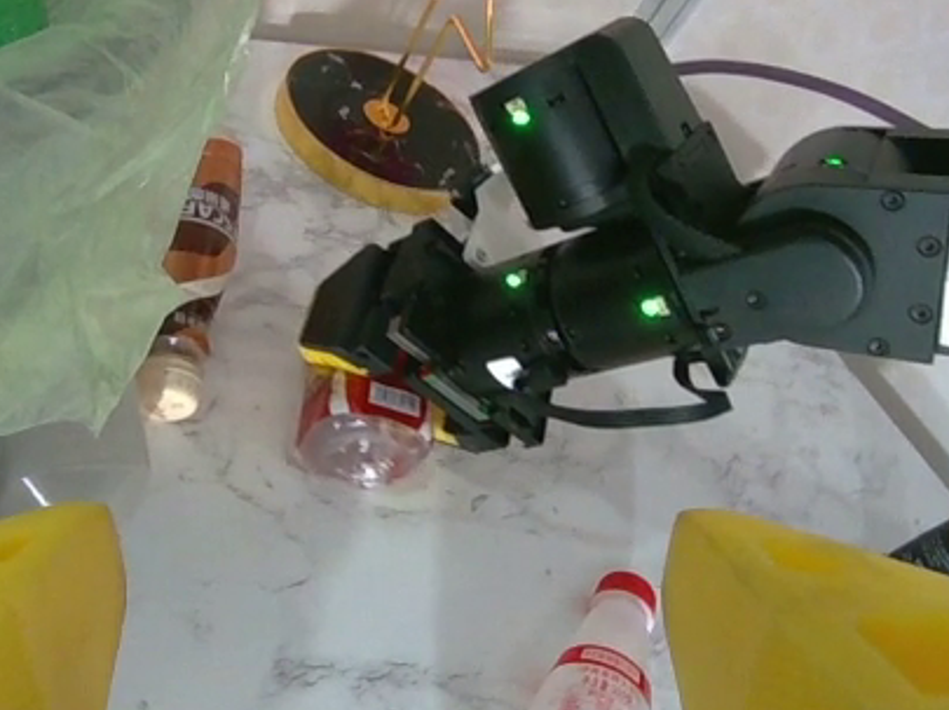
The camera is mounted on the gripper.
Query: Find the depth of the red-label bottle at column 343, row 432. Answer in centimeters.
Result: 41.7 cm
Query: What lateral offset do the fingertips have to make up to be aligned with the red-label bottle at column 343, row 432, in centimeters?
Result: 2.5 cm left
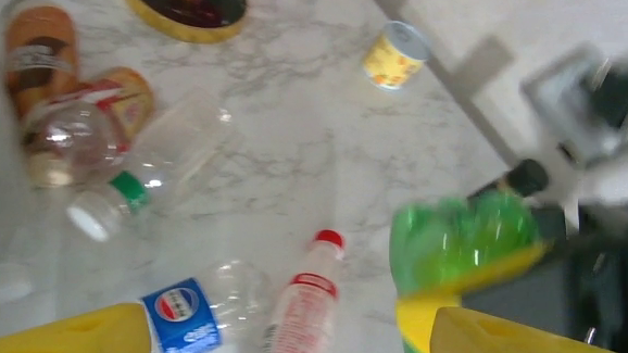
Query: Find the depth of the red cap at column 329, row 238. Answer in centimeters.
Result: 41.1 cm
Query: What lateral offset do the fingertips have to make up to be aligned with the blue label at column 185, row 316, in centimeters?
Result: 7.3 cm left
